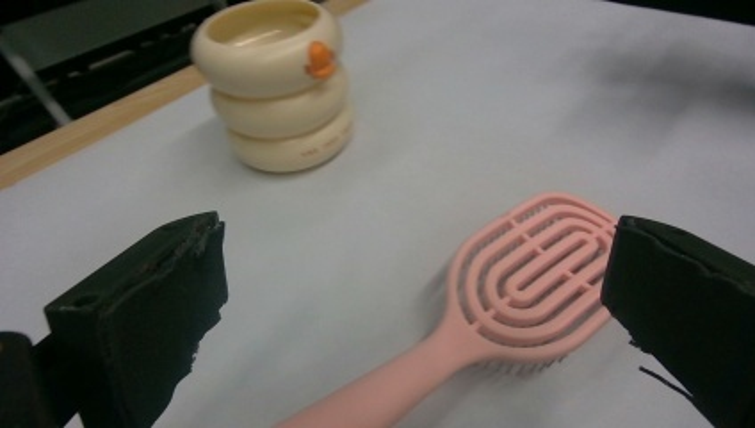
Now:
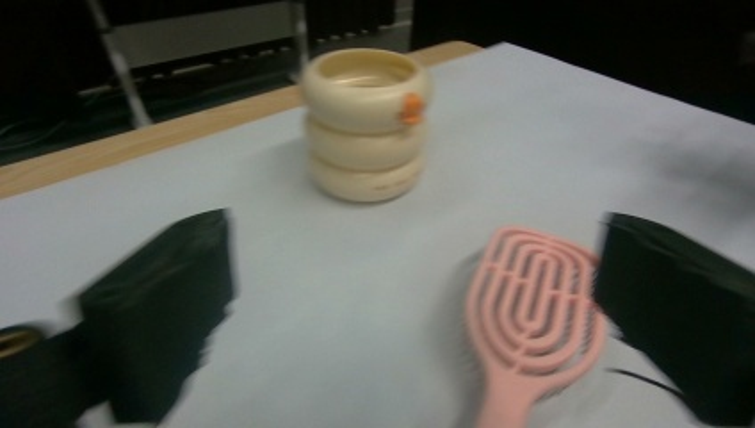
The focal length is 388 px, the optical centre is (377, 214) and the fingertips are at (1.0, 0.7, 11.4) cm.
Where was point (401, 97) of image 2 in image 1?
[306, 48]
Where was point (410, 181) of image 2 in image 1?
[340, 139]
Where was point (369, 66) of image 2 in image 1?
[270, 20]
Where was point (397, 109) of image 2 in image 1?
[304, 63]
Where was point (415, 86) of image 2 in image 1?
[319, 32]
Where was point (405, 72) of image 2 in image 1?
[309, 18]
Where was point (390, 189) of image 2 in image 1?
[321, 152]
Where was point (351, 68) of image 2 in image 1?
[250, 26]
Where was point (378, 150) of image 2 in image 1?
[297, 112]
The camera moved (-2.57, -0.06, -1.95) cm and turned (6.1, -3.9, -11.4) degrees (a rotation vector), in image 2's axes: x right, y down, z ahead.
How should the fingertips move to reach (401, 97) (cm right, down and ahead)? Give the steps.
In image 1: (306, 48)
Lens distortion: small
Without the rotation = (306, 48) rotated by (-6.1, 3.9, 11.4) degrees = (364, 88)
Parallax in x = 364 - 401 = -37 px
Pixels from centre = 364 - 377 = -13 px
Depth = (focal length · move right - pixels from centre · move ahead) / parallax = (388 · (-2.57) - (-13) · (-1.95)) / (-37) = (-997.16 - 25.35) / (-37) = -1022.51 / (-37) = 27.6 cm
Right of the camera = (x - centre x) · depth / focal length = (401 - 377) · 27.6 / 388 = 1.7 cm
Down from the camera = (y - centre y) · depth / focal length = (97 - 214) · 27.6 / 388 = -8.3 cm
From the fingertips = (right, down, depth) - fingertips = (1.7, -8.3, 27.6) - (1.0, 0.7, 11.4) = (0.7, -9.0, 16.2) cm
Is that point where the fingertips would close? no
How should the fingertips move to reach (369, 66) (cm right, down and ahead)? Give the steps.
In image 1: (270, 20)
Lens distortion: small
Without the rotation = (270, 20) rotated by (-6.1, 3.9, 11.4) degrees = (336, 58)
Parallax in x = 336 - 369 = -33 px
Pixels from centre = 336 - 377 = -41 px
Depth = (focal length · move right - pixels from centre · move ahead) / parallax = (388 · (-2.57) - (-41) · (-1.95)) / (-33) = (-997.16 - 79.95) / (-33) = -1077.11 / (-33) = 32.6 cm
Right of the camera = (x - centre x) · depth / focal length = (369 - 377) · 32.6 / 388 = -0.7 cm
Down from the camera = (y - centre y) · depth / focal length = (66 - 214) · 32.6 / 388 = -12.4 cm
From the fingertips = (right, down, depth) - fingertips = (-0.7, -12.4, 32.6) - (1.0, 0.7, 11.4) = (-1.7, -13.1, 21.2) cm
Is that point where the fingertips would close? no
